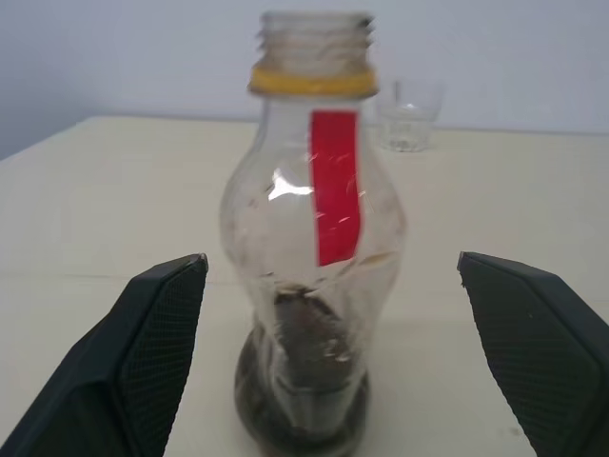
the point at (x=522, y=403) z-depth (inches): 3
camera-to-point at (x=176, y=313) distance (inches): 3
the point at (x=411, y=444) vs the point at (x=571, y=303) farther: point at (x=411, y=444)
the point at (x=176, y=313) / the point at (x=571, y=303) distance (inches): 3
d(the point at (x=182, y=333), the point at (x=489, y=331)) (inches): 3
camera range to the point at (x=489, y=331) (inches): 3
